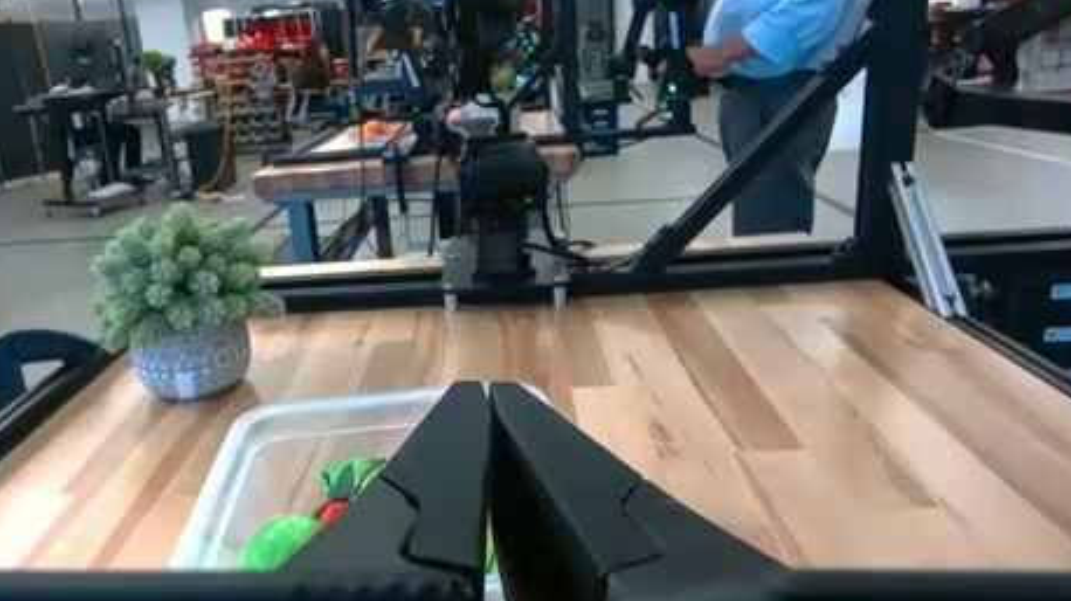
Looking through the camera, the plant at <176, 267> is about 57.2 cm away.
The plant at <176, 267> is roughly 13.1 cm across.
